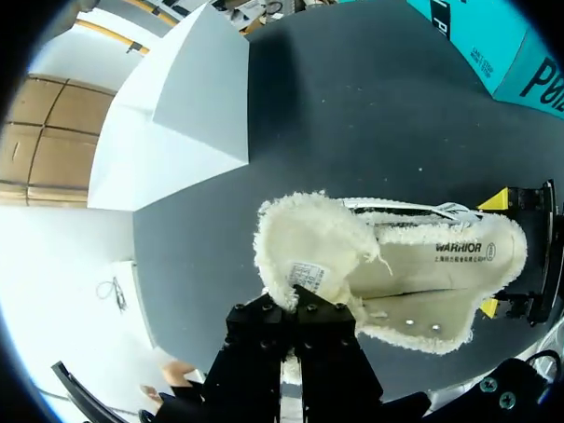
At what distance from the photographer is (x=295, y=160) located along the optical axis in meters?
0.222

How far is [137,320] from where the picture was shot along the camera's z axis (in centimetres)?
68.3

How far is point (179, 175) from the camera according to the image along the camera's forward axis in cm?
24.5

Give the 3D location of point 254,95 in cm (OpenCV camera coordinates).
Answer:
(-4.2, -17.6, 26.0)

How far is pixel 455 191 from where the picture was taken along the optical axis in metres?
0.141

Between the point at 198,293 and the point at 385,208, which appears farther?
the point at 198,293

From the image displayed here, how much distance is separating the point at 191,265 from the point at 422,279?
0.313 m

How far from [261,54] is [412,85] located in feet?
0.838

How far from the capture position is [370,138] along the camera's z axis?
0.186m

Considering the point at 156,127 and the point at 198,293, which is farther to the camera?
the point at 198,293

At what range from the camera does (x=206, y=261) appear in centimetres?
27.2

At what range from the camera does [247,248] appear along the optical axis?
0.789 feet

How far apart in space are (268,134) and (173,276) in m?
0.292

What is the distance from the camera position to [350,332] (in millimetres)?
67

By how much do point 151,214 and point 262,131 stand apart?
0.302 meters

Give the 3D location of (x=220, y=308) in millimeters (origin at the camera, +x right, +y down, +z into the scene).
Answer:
(-92, 143, 256)

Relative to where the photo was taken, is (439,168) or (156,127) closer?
(156,127)
